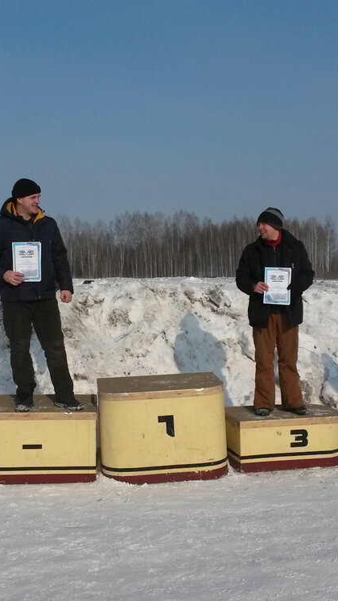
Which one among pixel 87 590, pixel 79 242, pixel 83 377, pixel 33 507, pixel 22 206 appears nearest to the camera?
pixel 87 590

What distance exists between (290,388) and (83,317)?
3.64 m

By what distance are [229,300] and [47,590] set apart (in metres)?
6.85

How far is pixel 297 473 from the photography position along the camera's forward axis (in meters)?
6.77

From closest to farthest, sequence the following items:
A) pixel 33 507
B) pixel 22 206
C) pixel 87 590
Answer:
1. pixel 87 590
2. pixel 33 507
3. pixel 22 206

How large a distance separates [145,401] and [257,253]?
1956 mm

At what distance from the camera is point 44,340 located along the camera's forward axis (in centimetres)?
696

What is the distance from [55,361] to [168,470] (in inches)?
58.4

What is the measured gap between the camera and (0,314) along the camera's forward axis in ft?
31.0

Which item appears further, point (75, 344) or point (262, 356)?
point (75, 344)

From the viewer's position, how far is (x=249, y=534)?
16.6ft

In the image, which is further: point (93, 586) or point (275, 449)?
point (275, 449)

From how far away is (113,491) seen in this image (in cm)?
627

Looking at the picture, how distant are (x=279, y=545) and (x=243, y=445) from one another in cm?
197

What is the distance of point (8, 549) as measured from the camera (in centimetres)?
483

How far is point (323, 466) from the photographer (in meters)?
6.89

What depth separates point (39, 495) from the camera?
20.1 ft

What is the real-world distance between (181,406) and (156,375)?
99 cm

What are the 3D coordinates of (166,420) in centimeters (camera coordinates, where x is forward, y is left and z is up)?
(649, 2, -106)

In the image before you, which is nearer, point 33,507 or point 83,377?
point 33,507

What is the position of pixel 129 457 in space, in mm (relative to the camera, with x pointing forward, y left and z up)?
(6453, 344, -1380)

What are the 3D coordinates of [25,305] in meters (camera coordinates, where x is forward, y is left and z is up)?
(6.91, 1.36, -0.05)

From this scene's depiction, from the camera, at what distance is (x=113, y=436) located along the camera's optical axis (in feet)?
21.2
